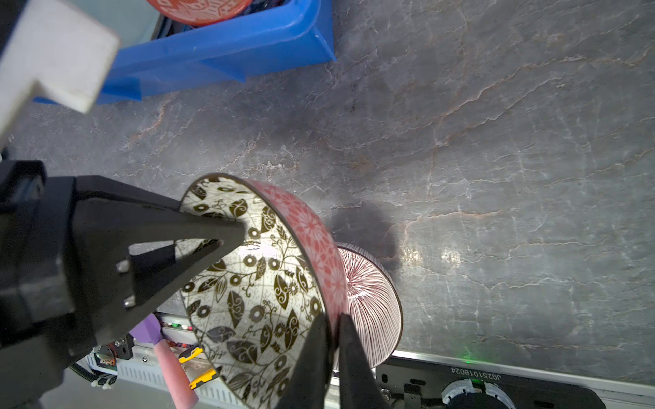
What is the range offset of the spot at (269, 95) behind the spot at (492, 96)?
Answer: Roughly 2.2in
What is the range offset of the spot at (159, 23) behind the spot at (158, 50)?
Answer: Roughly 2.3in
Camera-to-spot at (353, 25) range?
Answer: Roughly 8.4in
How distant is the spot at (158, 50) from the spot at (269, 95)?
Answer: Roughly 4.0in
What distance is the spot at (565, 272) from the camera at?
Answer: Roughly 7.8in
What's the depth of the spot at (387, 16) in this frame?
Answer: Roughly 8.0in
